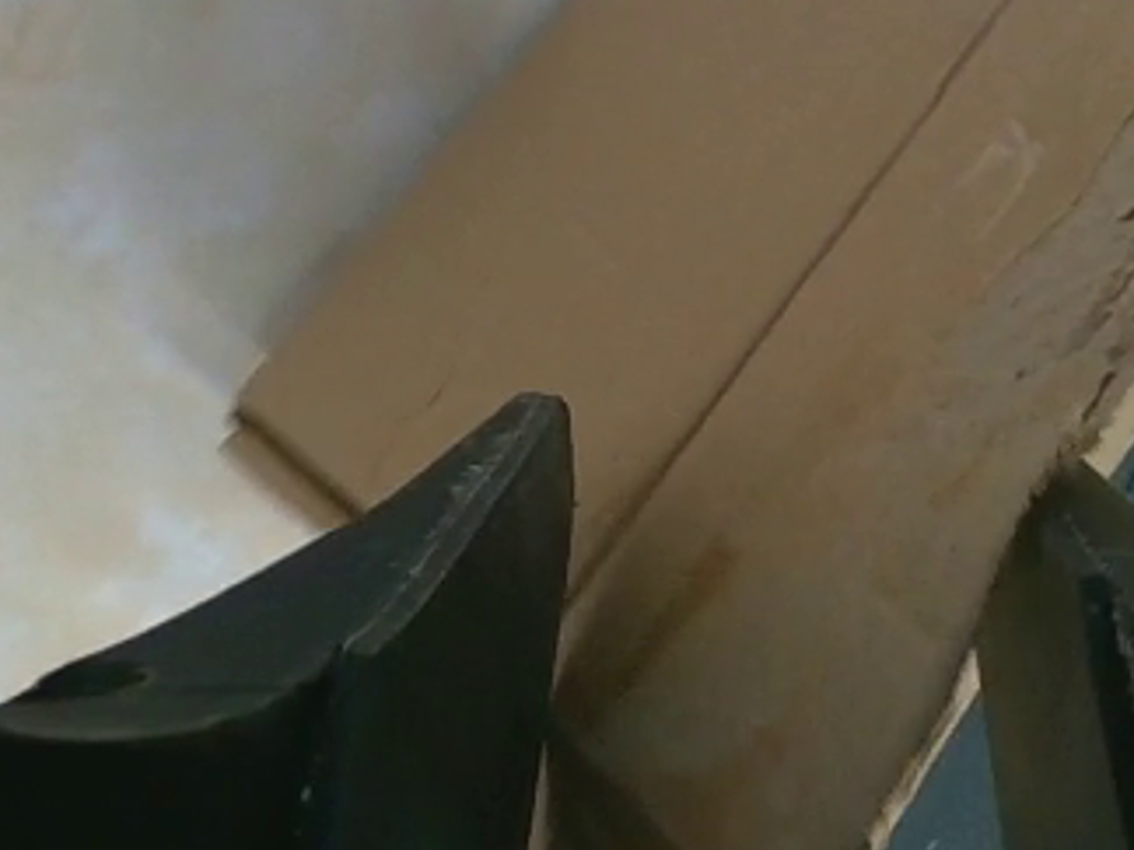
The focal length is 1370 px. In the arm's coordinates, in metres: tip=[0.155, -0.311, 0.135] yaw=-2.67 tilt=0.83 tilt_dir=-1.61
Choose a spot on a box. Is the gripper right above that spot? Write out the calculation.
Box: pixel (841, 239)
Going straight down, the gripper lands at: (761, 426)
Error right in the picture ≈ 0.014 m
Error up in the picture ≈ 0.018 m
Picture right, in the arm's axes = (cos(yaw), sin(yaw)) = (cos(-2.67), sin(-2.67)) = (-0.891, -0.454)
Picture up, in the arm's axes = (-sin(yaw), cos(yaw)) = (0.454, -0.891)
Move = error right * picture right + error up * picture up = 0.014 * (-0.891, -0.454) + 0.018 * (0.454, -0.891) = (-0.004, -0.022) m
Goal = tip + move = (0.155, -0.311) + (-0.004, -0.022) = (0.151, -0.333) m
Length of the move = sqrt((-0.004)^2 + (-0.022)^2) = 0.022 m
Lined up (within 0.02 m)? 0.022 >= 0.02, so no
